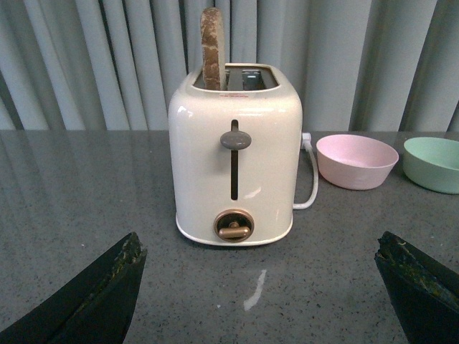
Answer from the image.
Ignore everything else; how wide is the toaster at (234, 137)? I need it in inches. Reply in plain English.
My estimate is 4.6 inches.

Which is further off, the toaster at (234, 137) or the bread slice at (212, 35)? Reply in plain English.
I'd go with the bread slice.

